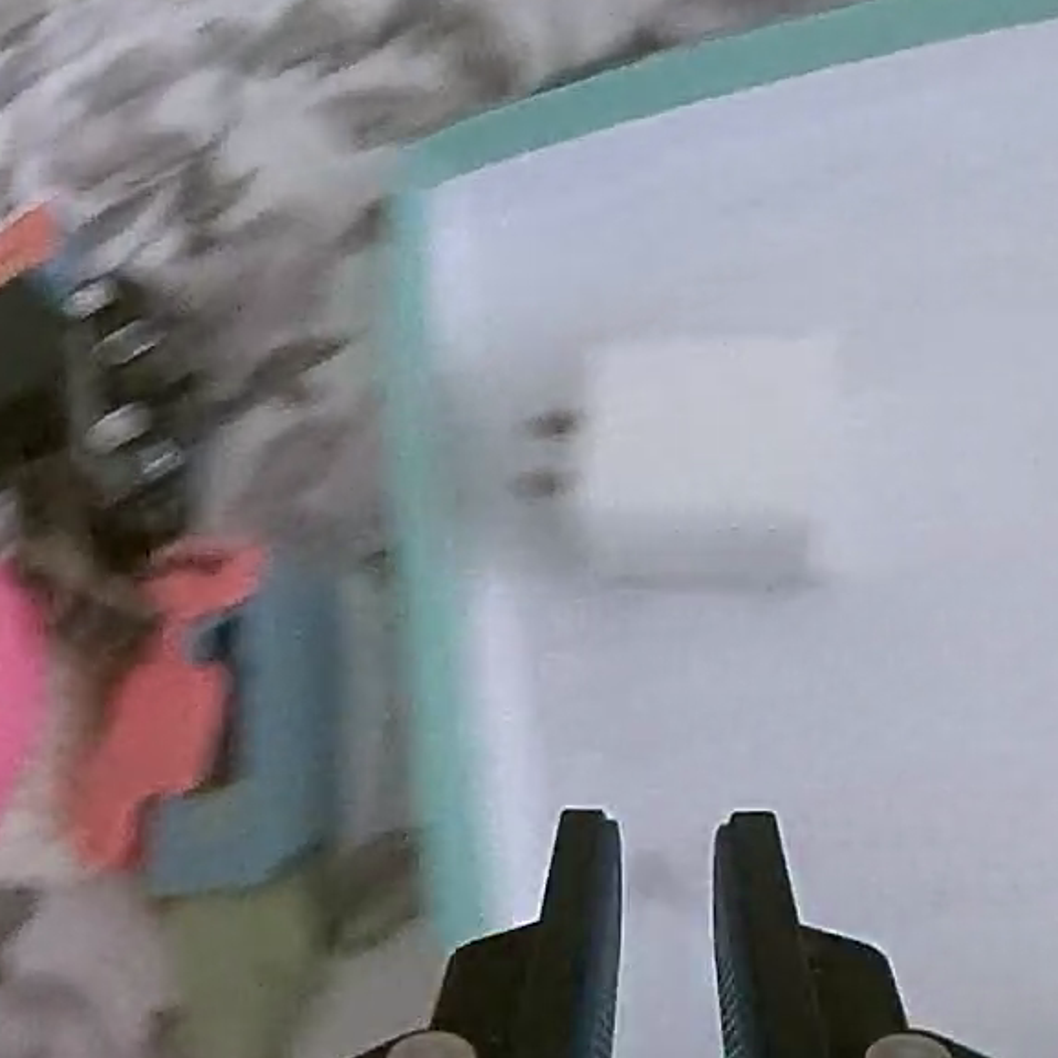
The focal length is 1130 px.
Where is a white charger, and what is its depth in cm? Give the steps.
Location: (725, 469)
Edges: (564, 460), (833, 460)
Size in the image = 833 − 564 = 269 px
Physical size ≈ 4.6 cm
Depth = focal length × physical size / size in the image = 1130 × 4.6 / 269 = 19.3 cm
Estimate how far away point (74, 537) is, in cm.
21.3
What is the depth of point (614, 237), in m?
0.245
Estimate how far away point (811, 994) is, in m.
0.087
